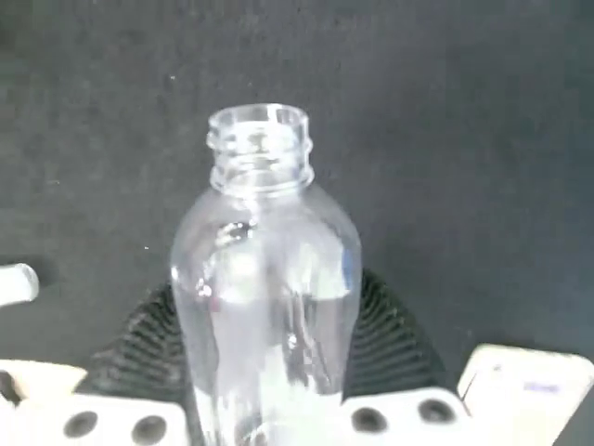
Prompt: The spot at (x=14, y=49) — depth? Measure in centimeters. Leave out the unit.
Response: 17.1

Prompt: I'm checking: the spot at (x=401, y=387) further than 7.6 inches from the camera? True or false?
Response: False

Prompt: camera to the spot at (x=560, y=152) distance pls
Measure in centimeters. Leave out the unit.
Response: 19.2

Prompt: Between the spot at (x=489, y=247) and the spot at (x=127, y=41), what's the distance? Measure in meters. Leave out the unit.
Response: 0.190

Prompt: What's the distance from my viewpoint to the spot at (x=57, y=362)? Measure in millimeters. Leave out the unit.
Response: 232

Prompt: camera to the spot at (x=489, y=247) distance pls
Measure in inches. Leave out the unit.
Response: 8.3

